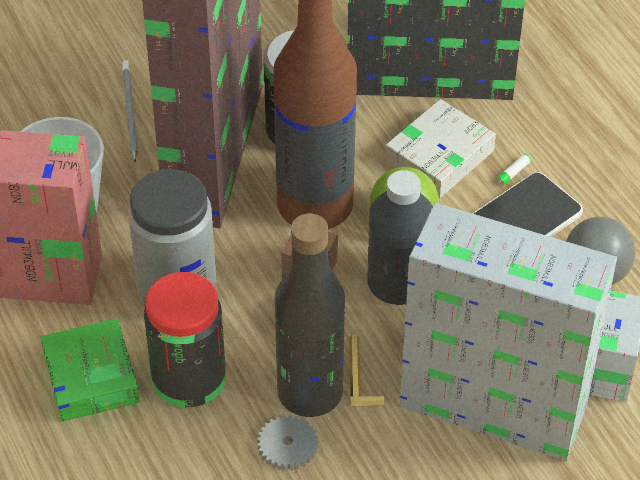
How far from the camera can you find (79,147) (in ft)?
5.300

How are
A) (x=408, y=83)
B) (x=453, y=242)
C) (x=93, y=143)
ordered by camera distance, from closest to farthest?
(x=453, y=242) < (x=93, y=143) < (x=408, y=83)

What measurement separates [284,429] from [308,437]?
23 millimetres

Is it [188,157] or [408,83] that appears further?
[408,83]

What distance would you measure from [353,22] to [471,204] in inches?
8.51

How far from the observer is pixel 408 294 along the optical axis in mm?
1514

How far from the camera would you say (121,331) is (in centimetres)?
166.3

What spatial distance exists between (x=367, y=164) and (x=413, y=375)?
305 mm

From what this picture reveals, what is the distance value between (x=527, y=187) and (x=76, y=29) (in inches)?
20.51

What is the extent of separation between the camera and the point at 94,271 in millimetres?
1721

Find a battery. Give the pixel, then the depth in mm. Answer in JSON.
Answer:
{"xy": [513, 169], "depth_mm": 1813}

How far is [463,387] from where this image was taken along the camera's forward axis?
158.4 centimetres

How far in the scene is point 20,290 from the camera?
1.709 meters

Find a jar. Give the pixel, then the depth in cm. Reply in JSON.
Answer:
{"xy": [170, 228], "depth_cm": 160.4}

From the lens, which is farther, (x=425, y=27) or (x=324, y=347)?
(x=425, y=27)

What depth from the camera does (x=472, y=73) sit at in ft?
6.099

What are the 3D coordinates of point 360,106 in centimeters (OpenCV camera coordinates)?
(4.2, -13.8, 188.1)

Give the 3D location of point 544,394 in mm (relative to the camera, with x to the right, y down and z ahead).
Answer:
(191, 131, 1546)

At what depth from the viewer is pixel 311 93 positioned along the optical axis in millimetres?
1629
